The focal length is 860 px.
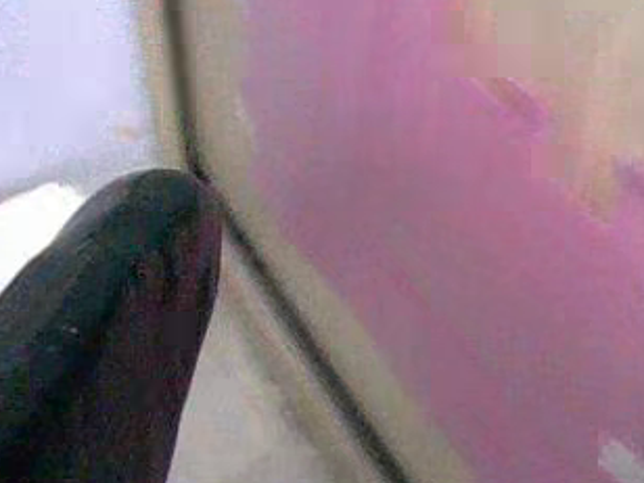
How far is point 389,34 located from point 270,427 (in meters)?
0.558

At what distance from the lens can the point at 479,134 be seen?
49.3cm

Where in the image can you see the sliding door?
(473, 262)

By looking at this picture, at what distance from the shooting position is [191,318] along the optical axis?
0.312 ft

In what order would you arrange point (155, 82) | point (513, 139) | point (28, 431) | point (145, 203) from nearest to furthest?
point (28, 431) < point (145, 203) < point (513, 139) < point (155, 82)

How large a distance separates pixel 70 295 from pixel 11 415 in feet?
0.041

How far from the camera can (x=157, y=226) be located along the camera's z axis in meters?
0.084

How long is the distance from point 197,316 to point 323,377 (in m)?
0.816

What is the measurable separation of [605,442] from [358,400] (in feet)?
1.299

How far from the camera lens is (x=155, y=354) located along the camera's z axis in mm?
83

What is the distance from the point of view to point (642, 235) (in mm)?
384

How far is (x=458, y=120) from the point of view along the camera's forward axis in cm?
50.9

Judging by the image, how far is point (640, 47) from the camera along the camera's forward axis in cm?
35.4

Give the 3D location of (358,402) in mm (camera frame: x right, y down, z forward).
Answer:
(37, 155, 840)

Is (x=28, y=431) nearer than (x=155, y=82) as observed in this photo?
Yes

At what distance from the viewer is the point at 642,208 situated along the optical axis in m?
0.379

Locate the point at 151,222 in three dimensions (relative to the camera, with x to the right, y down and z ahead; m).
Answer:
(-0.016, -0.002, 0.085)

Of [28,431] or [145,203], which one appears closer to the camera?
[28,431]
